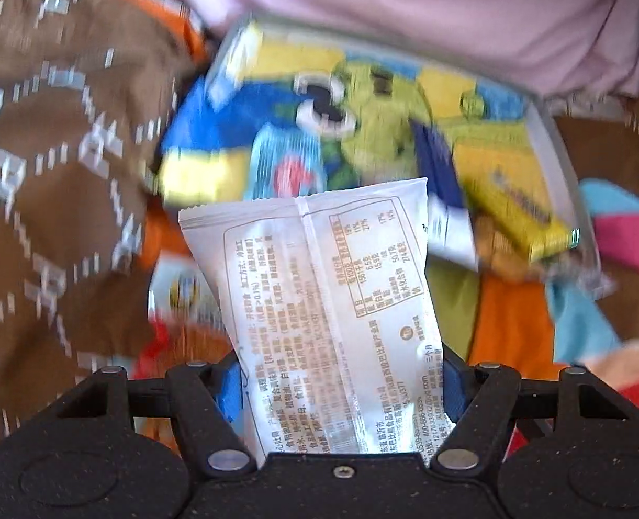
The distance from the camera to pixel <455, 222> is 25 centimeters.
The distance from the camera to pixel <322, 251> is 13 centimeters.
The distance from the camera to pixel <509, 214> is 28 centimeters.
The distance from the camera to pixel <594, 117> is 37 centimeters.
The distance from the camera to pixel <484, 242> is 27 centimeters.
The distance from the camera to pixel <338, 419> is 12 centimeters.
